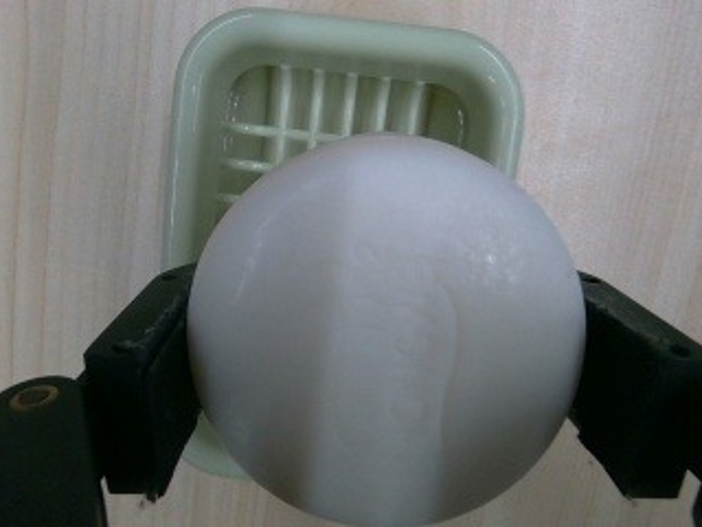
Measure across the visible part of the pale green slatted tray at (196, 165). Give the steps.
Actual span ~ 8.0 cm
Edge pixels: (173, 147), (501, 59)
Span in the image = sqrt((501 - 173)**2 + (147 - 59)**2) = 340 px
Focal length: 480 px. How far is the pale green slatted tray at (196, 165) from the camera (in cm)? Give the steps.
Depth = focal length * actual span / span in the image = 480 * 8.0 / 340 = 11.3 cm
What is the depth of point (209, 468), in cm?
12.4
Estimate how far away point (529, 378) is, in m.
0.071
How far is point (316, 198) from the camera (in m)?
0.069
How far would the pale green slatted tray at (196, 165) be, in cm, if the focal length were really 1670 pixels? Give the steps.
Depth = focal length * actual span / span in the image = 1670 * 8.0 / 340 = 39.3 cm
